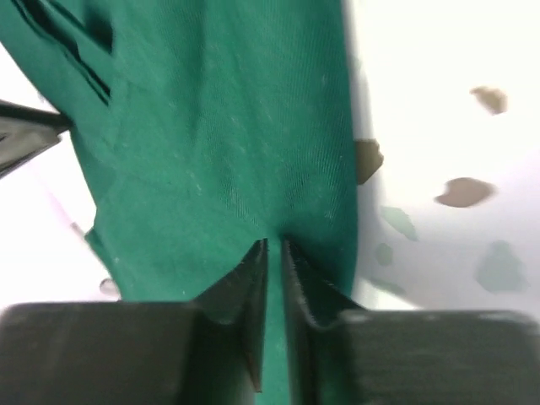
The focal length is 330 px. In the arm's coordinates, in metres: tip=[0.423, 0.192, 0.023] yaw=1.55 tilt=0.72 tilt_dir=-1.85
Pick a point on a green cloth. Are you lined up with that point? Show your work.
Green cloth: at (207, 105)
Going straight down, the gripper lands at: (273, 247)
Error right in the picture ~ -0.035 m
Error up in the picture ~ 0.057 m
Picture right, in the arm's axes = (cos(yaw), sin(yaw)) = (cos(1.55), sin(1.55)) = (0.021, 1.000)
Picture up, in the arm's axes = (-sin(yaw), cos(yaw)) = (-1.000, 0.021)
Move = error right * picture right + error up * picture up = -0.035 * (0.021, 1.000) + 0.057 * (-1.000, 0.021) = (-0.058, -0.034) m
Target = tip + move = (0.423, 0.192) + (-0.058, -0.034) = (0.365, 0.158) m
Distance to move = sqrt((-0.058)**2 + (-0.034)**2) = 0.067 m
Lined up (within 0.02 m)? 0.067 >= 0.02, so no
